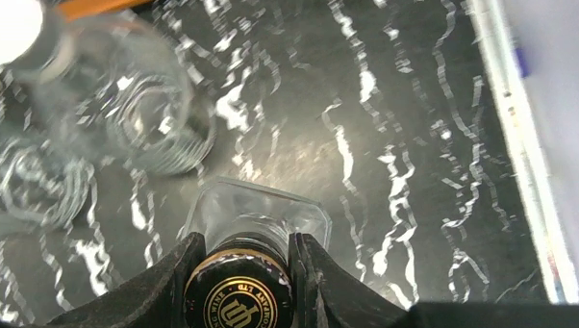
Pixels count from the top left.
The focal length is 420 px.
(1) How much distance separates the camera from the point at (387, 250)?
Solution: ~0.379 m
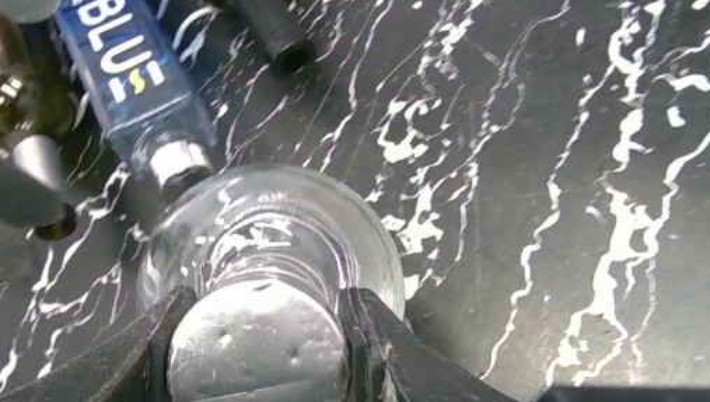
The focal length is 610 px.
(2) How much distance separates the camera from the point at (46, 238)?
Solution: ~0.389 m
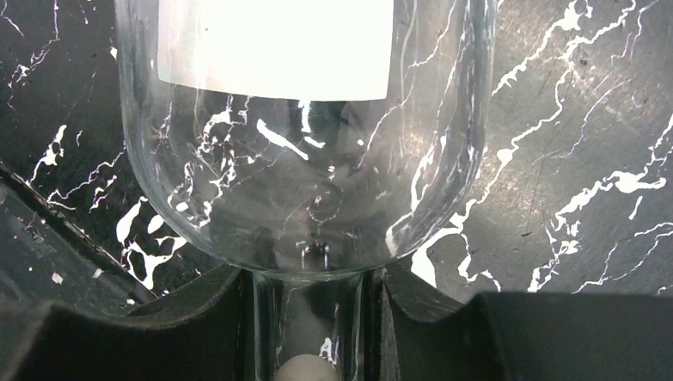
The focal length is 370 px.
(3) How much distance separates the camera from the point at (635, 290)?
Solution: ~0.174 m
